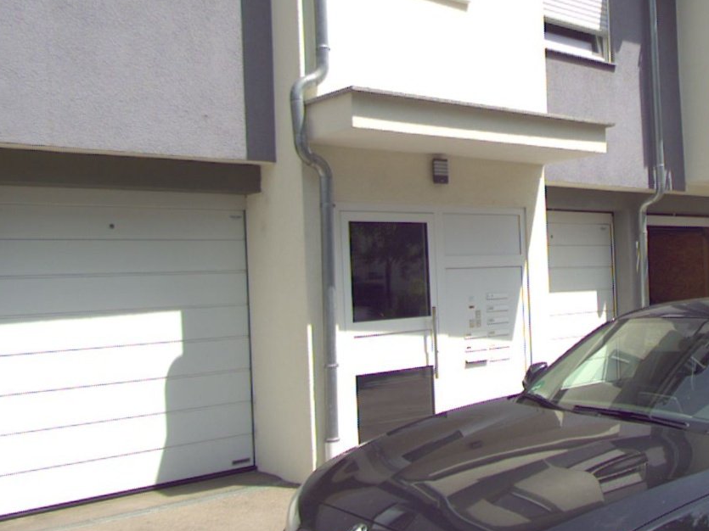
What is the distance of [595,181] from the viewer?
30.3 feet

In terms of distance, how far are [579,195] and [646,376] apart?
5.27m

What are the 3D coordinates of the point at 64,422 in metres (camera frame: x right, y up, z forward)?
(-2.08, -1.10, 6.38)

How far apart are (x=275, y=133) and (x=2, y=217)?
6.71ft

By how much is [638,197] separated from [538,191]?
2547 mm

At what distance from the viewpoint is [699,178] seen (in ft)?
33.2

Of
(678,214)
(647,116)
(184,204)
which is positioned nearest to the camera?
(184,204)

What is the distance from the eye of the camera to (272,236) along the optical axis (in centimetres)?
692

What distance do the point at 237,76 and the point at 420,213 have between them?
1856 mm

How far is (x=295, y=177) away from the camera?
6.65 meters

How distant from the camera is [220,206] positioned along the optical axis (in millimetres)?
7167

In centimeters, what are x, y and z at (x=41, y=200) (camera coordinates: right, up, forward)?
(-222, 44, 636)

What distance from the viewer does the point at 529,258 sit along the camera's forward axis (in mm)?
8012

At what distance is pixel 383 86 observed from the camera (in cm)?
699

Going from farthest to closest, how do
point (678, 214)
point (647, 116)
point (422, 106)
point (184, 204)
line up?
point (678, 214), point (647, 116), point (184, 204), point (422, 106)

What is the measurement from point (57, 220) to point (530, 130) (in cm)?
376

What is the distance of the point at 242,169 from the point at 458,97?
182cm

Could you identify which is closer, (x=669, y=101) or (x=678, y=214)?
(x=669, y=101)

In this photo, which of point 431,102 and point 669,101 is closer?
point 431,102

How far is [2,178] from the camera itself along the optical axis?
601 centimetres

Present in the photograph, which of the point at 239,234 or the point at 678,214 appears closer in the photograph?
the point at 239,234

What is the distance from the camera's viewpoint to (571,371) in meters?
4.02

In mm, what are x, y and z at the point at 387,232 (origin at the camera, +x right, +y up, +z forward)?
(410, 361, 9790)
